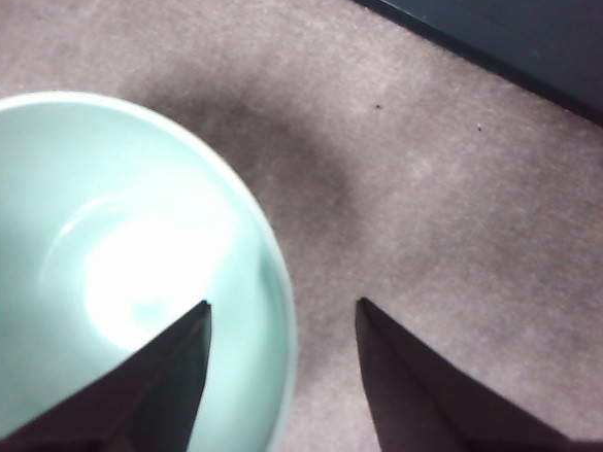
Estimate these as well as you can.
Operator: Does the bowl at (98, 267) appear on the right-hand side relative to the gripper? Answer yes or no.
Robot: No.
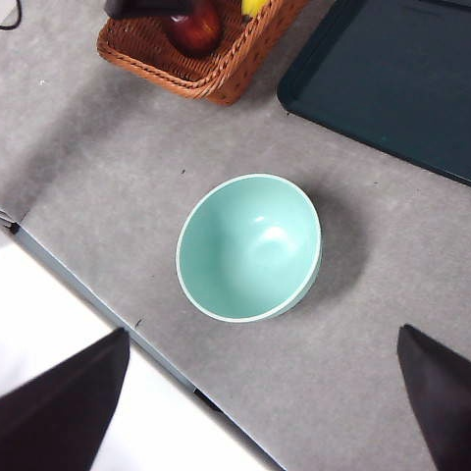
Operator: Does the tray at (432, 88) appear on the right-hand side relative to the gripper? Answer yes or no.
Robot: Yes.
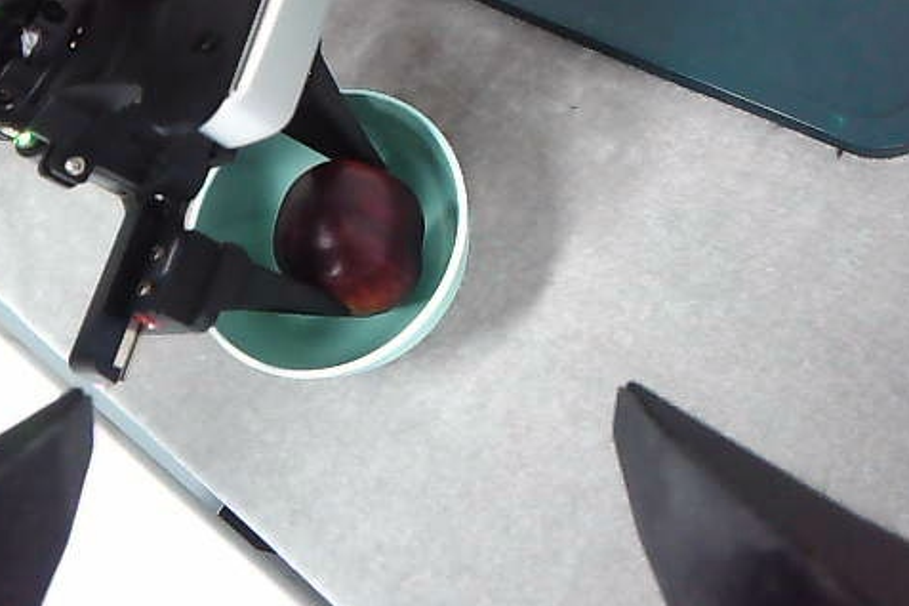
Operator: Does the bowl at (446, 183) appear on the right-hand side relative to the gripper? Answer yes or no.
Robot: Yes.
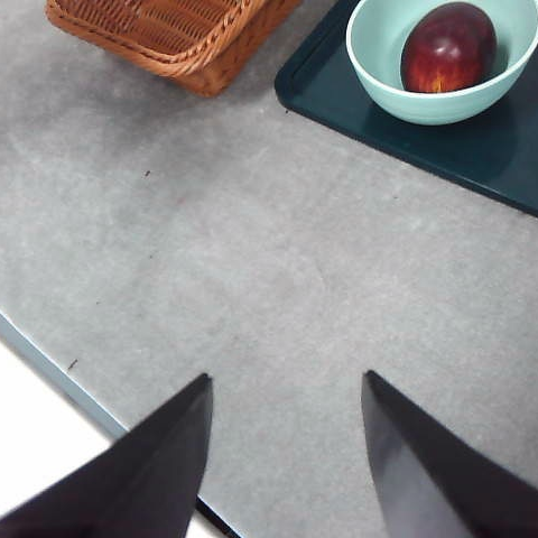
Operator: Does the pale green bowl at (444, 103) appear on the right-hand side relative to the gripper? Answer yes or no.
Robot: Yes.
